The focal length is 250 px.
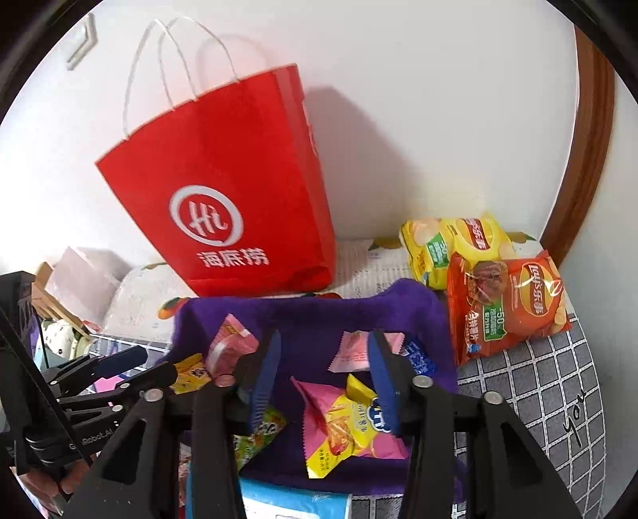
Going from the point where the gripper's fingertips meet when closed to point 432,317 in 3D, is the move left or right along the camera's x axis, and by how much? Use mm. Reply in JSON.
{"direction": "right", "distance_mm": 115}

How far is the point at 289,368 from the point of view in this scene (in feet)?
0.882

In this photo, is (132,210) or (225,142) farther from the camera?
(132,210)

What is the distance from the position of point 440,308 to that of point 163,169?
316 millimetres

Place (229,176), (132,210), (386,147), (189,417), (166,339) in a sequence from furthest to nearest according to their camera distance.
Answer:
(166,339)
(386,147)
(132,210)
(229,176)
(189,417)

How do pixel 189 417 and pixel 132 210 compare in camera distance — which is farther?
pixel 132 210

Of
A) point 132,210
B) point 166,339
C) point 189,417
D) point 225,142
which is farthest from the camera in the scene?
point 166,339

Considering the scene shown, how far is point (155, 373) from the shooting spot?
13.6 cm

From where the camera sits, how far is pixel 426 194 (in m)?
0.340

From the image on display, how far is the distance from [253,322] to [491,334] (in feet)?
0.939

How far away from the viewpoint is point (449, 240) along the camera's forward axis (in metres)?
0.283

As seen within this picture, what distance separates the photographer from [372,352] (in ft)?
0.342

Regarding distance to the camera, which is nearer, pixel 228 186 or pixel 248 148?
pixel 248 148

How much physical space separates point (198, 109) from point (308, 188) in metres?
0.124

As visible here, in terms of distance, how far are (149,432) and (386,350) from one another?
9.2cm

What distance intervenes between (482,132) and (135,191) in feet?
1.462

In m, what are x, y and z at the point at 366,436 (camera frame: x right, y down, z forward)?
(0.034, 0.133, 0.164)

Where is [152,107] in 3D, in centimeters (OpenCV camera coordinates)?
(-24.0, -23.0, 22.1)

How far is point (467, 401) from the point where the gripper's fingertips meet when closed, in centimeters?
8.0

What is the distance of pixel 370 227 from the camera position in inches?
15.29

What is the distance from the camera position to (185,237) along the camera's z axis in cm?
25.4

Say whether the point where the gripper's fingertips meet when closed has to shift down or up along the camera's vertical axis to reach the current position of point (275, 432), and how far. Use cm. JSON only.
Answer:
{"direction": "down", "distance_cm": 12.7}

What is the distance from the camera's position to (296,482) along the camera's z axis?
6.32 inches

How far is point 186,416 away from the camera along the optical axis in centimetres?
6.1

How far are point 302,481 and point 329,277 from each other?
0.784 feet

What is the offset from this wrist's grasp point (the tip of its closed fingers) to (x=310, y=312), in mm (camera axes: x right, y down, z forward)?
(-17, 12, 161)

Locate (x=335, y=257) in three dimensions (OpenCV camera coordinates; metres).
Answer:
(0.017, -0.021, 0.363)
